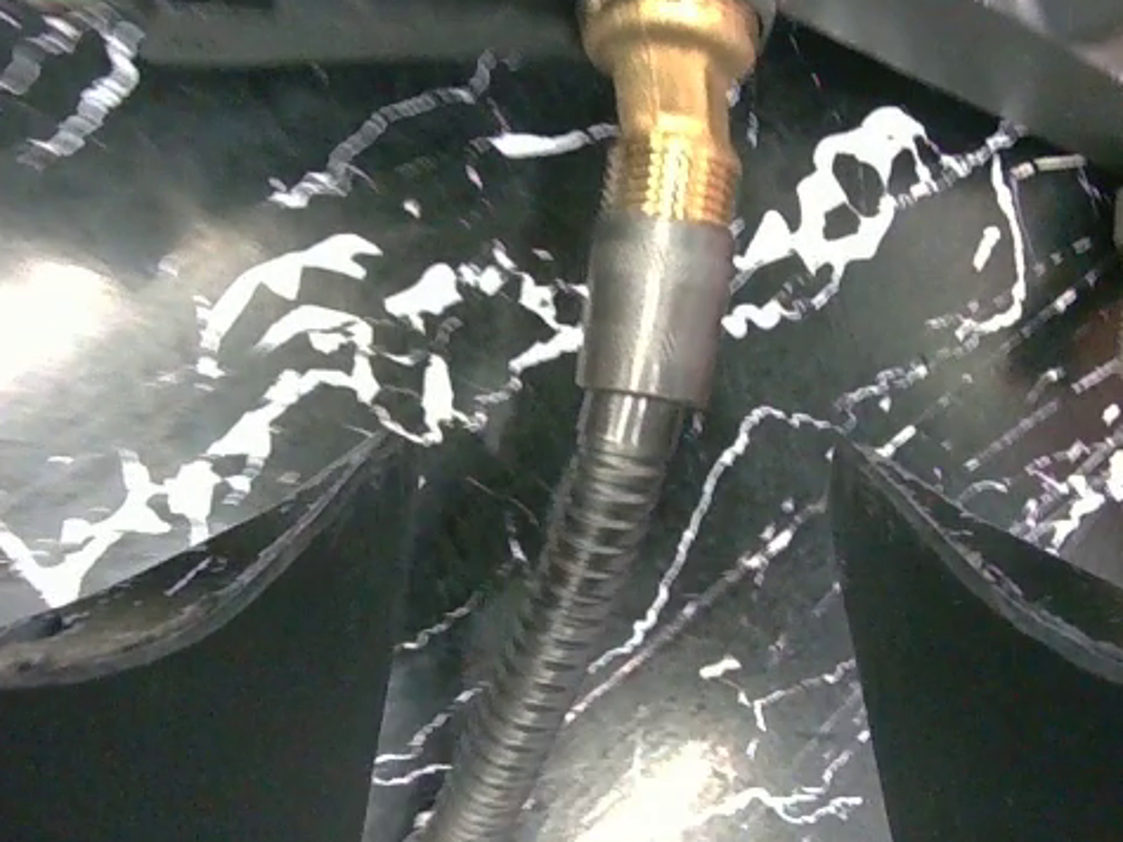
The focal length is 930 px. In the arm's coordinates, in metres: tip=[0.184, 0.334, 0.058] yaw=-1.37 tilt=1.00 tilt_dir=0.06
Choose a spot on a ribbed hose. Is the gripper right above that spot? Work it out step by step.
Ribbed hose: at (575, 594)
Spot straight below the gripper: (620, 464)
Gap right in the picture ≈ -0.009 m
Gap up in the picture ≈ -0.019 m
Picture right, in the arm's axes = (cos(yaw), sin(yaw)) = (cos(-1.37), sin(-1.37)) = (0.199, -0.980)
Picture up, in the arm's axes = (-sin(yaw), cos(yaw)) = (0.980, 0.199)
Move = gap right × picture right + gap up × picture up = -0.009 × (0.199, -0.980) + (-0.019) × (0.980, 0.199) = (-0.020, 0.005) m
Target = tip + move = (0.184, 0.334) + (-0.020, 0.005) = (0.164, 0.339) m
Length of the move = √((-0.020)² + 0.005²) = 0.021 m
Lined up (within 0.02 m)? 0.021 ≥ 0.02, so no
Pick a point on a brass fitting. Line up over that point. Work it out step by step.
Brass fitting: at (670, 98)
Spot straight below the gripper: (620, 464)
Gap right in the picture ≈ 0.002 m
Gap up in the picture ≈ 0.050 m
Picture right, in the arm's axes = (cos(yaw), sin(yaw)) = (cos(-1.37), sin(-1.37)) = (0.199, -0.980)
Picture up, in the arm's axes = (-sin(yaw), cos(yaw)) = (0.980, 0.199)
Move = gap right × picture right + gap up × picture up = 0.002 × (0.199, -0.980) + 0.050 × (0.980, 0.199) = (0.049, 0.008) m
Target = tip + move = (0.184, 0.334) + (0.049, 0.008) = (0.233, 0.342) m
Length of the move = √(0.049² + 0.008²) = 0.050 m
Lined up already (within 0.02 m)? 0.050 ≥ 0.02, so no
